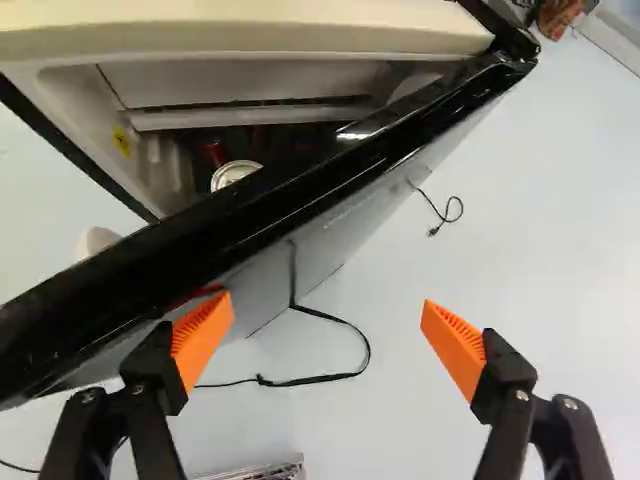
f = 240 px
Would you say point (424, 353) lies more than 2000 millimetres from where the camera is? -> No
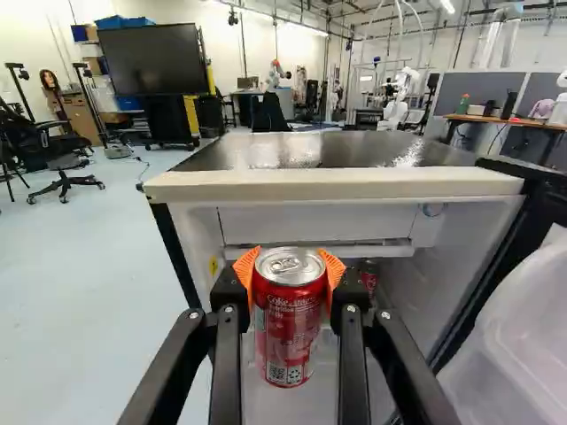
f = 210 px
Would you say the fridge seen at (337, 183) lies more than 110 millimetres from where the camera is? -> Yes
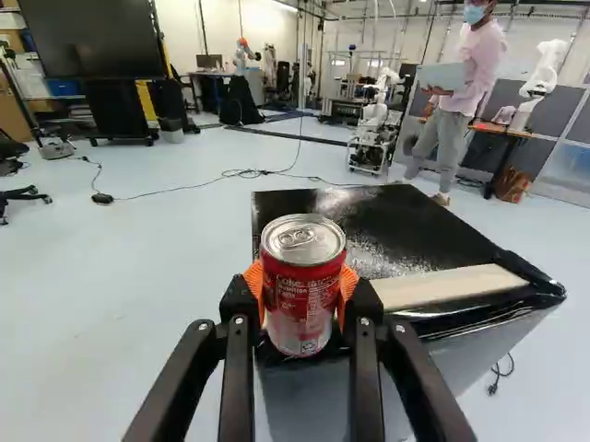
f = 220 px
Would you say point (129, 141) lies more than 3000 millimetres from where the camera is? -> Yes
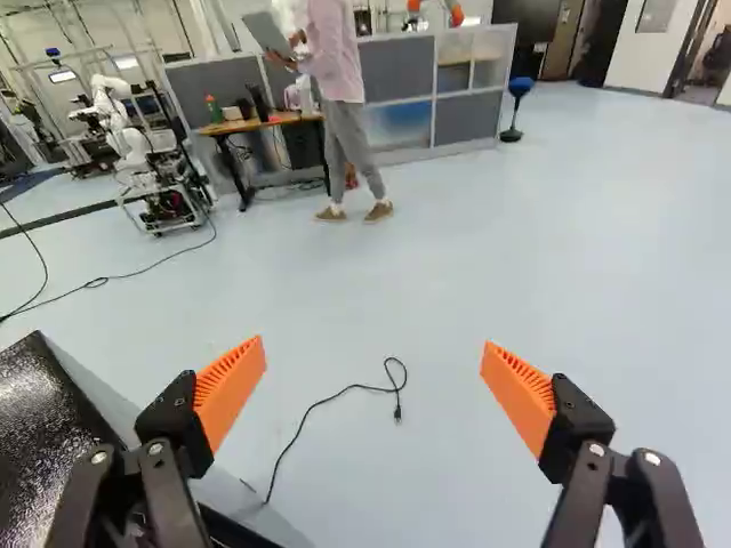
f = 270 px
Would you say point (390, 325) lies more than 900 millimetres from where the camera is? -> Yes
